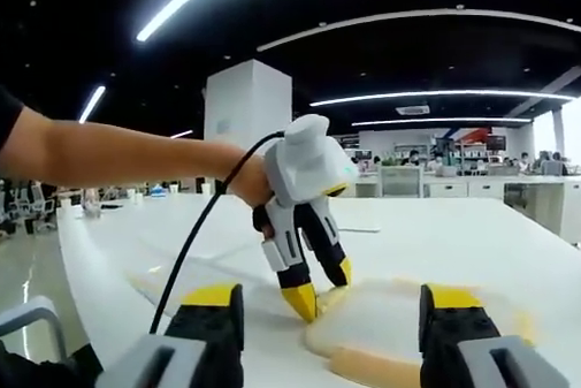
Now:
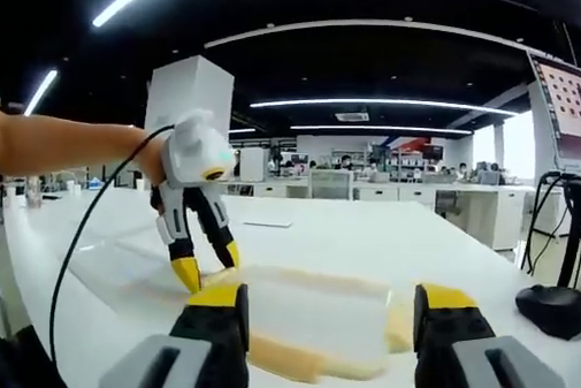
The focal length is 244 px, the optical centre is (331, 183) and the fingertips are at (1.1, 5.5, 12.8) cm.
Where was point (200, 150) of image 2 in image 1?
[323, 164]
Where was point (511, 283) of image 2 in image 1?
out of view
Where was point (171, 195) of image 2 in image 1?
[281, 214]
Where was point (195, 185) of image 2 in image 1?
[306, 202]
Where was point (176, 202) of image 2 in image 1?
[287, 222]
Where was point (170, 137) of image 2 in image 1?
[276, 149]
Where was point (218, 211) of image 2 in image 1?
[329, 226]
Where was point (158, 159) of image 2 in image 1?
[260, 173]
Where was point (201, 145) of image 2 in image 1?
[324, 159]
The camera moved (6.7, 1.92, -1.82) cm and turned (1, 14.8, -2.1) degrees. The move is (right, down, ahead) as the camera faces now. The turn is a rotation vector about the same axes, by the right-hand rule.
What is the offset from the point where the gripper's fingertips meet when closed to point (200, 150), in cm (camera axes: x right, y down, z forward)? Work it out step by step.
Match in image 1: (323, 164)
Lens distortion: too large to triangulate
Estimated depth ~ 21.8 cm
Right of the camera ~ -13.1 cm
Down from the camera ~ -3.4 cm
Offset = (right, down, depth) - fingertips = (-13.1, -3.4, 21.8) - (1.1, 5.5, 12.8) = (-14.2, -8.9, 9.0) cm
Is that point where the fingertips would close? no
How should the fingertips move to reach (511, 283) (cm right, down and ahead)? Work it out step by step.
Match in image 1: out of view, so can't triangulate
Estimated depth ~ 24.0 cm
Right of the camera ~ 24.2 cm
Down from the camera ~ 13.4 cm
Offset = (right, down, depth) - fingertips = (24.2, 13.4, 24.0) - (1.1, 5.5, 12.8) = (23.1, 7.9, 11.2) cm
Is that point where the fingertips would close? no
